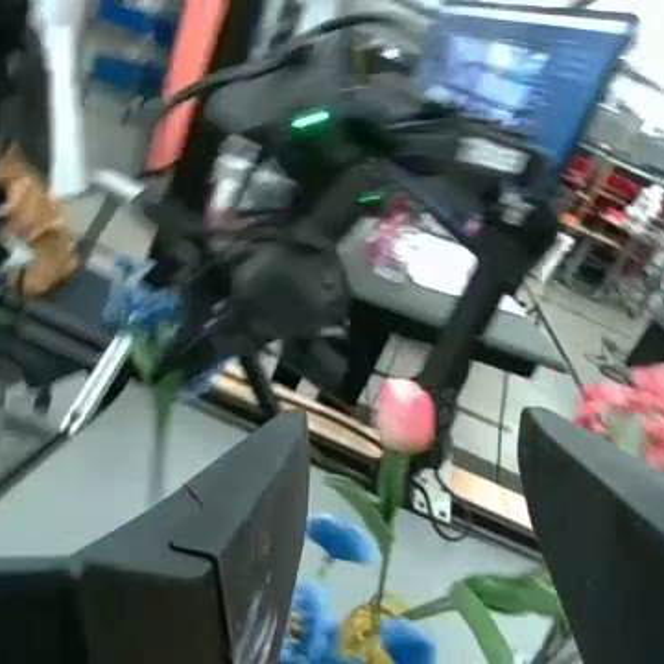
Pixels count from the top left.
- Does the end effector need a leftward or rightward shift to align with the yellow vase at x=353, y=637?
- Left
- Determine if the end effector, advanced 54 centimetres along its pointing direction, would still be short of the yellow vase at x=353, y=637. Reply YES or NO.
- NO
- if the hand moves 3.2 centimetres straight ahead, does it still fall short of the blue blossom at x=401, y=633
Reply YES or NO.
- YES
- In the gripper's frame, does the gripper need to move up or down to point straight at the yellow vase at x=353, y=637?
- Down
